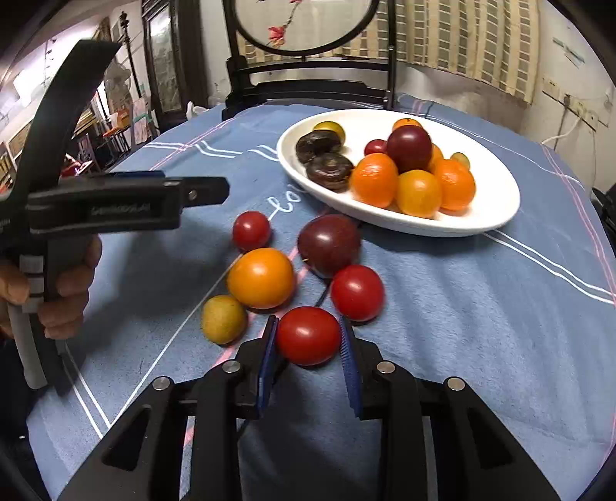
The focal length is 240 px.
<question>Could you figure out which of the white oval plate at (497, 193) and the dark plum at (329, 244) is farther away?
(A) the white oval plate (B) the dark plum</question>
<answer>A</answer>
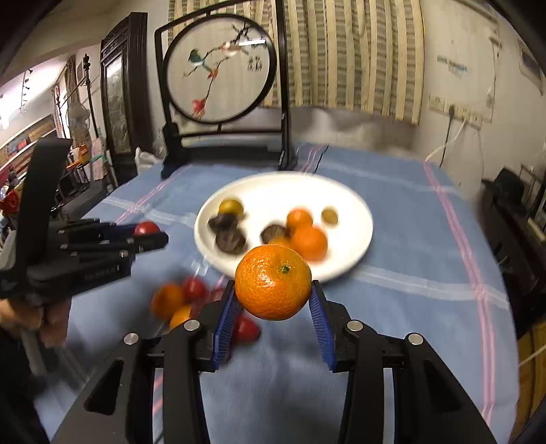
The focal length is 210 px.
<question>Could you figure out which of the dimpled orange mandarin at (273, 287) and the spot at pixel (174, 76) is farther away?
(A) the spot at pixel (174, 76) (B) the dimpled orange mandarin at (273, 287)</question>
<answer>A</answer>
